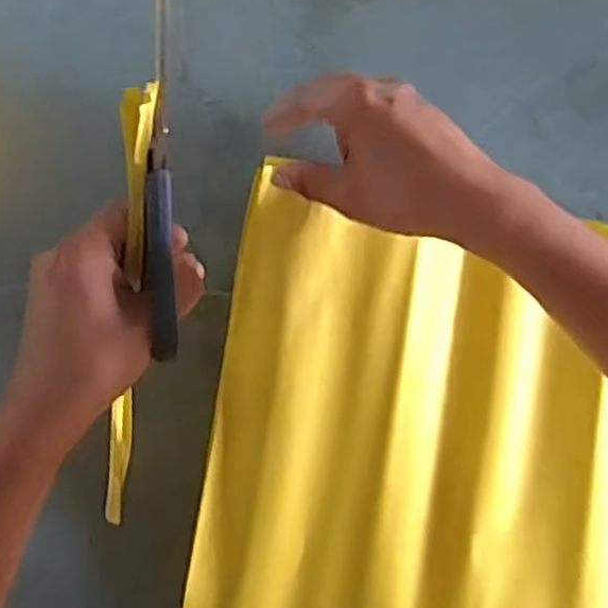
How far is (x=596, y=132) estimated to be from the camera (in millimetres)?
550

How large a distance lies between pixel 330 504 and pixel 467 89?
0.31 m

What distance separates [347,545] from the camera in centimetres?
45.8

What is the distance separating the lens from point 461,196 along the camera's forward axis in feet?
1.00

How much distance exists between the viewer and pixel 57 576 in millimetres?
459

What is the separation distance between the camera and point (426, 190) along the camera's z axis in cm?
31.0

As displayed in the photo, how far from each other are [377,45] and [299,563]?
0.37 metres

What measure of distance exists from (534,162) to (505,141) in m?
0.03

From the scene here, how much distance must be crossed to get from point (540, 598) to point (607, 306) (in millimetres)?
241

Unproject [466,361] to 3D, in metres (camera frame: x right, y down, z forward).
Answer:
(0.096, 0.031, 0.453)

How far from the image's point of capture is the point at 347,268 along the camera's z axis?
0.43m

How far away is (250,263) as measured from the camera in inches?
17.09

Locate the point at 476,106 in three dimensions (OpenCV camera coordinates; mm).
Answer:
(128, -150, 540)

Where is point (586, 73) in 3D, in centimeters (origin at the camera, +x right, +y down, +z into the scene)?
(21.6, -18.0, 56.1)

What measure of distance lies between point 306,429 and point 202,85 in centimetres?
24.4

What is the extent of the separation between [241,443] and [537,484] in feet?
0.59

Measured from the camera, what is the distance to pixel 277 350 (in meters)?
0.43

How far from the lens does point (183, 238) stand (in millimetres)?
378
